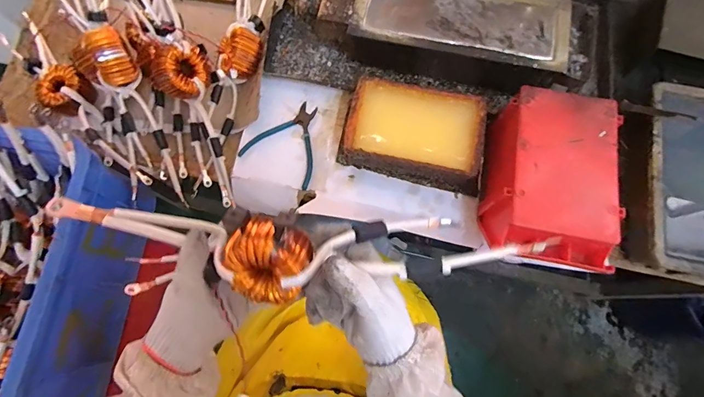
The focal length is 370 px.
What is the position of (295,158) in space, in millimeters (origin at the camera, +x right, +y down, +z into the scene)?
(-93, -66, 607)

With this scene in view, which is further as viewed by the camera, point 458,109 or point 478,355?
point 478,355

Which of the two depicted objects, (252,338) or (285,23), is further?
(285,23)

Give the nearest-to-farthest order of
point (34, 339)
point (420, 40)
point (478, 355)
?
point (34, 339)
point (420, 40)
point (478, 355)

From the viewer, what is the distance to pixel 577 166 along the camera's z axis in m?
0.487

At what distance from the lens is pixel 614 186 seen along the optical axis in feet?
1.565

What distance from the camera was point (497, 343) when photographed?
1264 mm

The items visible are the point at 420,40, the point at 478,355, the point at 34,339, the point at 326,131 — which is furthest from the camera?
the point at 478,355

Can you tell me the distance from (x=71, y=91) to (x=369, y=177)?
512mm

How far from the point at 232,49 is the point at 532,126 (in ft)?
1.553

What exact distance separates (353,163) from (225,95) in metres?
0.257

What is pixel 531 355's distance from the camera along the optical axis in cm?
124.7

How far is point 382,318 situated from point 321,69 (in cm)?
47.6

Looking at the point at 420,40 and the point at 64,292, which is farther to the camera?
the point at 420,40

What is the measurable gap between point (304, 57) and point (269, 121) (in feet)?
0.463

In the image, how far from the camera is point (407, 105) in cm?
57.3

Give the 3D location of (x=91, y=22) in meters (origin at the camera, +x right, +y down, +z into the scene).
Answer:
(-0.400, -0.270, 0.564)

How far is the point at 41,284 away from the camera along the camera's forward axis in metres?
0.439

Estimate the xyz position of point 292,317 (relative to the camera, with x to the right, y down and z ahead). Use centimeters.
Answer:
(-8.2, 16.3, 50.4)

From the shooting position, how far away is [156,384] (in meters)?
0.344

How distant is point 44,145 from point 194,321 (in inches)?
14.13

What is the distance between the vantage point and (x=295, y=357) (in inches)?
17.95

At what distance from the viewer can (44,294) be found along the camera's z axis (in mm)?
441
